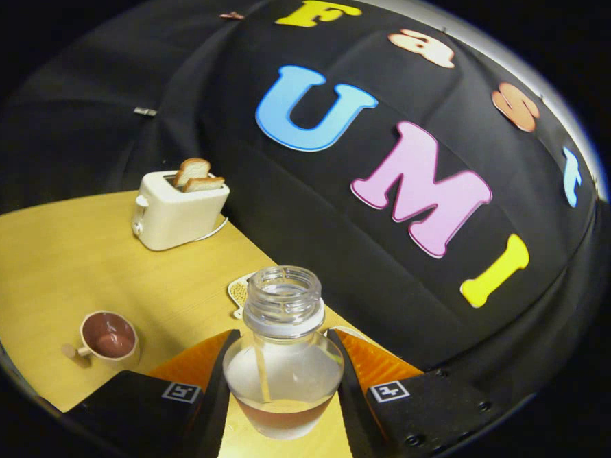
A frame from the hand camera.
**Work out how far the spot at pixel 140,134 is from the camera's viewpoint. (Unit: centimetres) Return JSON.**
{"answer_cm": 75.5}

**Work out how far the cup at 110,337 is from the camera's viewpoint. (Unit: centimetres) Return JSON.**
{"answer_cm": 18.8}

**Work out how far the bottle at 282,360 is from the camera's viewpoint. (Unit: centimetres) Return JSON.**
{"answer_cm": 8.4}

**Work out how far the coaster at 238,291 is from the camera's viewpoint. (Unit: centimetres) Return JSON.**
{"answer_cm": 46.2}

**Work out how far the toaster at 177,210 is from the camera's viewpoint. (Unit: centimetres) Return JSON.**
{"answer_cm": 39.7}

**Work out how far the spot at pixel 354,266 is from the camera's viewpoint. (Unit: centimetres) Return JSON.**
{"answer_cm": 65.4}

